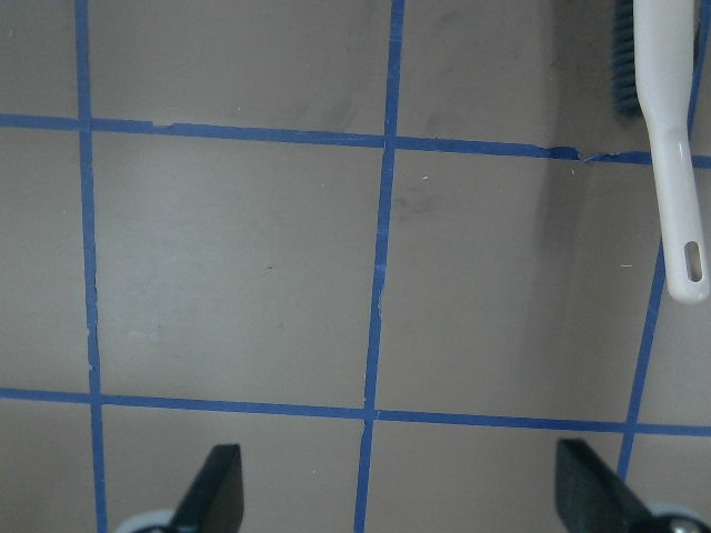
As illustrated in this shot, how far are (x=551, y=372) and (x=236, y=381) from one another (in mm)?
282

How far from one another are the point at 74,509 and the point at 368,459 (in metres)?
0.285

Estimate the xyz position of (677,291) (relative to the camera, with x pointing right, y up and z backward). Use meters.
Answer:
(0.217, -0.020, -0.353)

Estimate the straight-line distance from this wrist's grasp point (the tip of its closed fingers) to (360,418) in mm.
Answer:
317

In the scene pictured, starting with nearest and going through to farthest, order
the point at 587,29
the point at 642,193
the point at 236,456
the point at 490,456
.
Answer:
1. the point at 236,456
2. the point at 587,29
3. the point at 642,193
4. the point at 490,456

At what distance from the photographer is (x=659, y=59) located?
35.2cm

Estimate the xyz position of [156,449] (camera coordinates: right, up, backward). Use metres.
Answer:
(-0.190, -0.172, -0.473)

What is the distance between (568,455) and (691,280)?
274mm

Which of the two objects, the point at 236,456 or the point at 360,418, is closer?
the point at 236,456

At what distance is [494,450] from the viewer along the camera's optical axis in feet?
1.553

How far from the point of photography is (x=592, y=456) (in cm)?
13.3

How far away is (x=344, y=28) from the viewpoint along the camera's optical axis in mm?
397

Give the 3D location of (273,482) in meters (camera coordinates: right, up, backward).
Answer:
(-0.083, -0.206, -0.481)

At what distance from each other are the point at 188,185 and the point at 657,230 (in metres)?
0.393

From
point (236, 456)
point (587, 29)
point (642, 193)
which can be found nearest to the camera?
point (236, 456)

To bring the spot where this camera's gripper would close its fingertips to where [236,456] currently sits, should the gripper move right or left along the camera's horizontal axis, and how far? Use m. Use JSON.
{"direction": "left", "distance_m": 0.045}

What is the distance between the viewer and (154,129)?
0.413 meters

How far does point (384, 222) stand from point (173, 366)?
227mm

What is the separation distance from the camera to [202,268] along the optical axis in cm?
43.7

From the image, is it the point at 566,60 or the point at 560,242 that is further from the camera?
the point at 560,242

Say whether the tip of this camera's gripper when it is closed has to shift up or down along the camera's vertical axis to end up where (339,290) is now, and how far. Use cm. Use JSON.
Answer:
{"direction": "up", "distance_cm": 3.7}

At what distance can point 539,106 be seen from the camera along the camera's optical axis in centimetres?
41.0

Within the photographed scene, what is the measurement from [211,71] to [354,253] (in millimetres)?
184

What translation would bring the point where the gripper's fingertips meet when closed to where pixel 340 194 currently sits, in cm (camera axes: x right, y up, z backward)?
(-2.9, 11.7, -26.5)

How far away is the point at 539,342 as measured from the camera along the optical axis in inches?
17.78

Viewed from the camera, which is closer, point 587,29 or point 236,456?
point 236,456

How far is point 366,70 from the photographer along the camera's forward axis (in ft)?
1.325
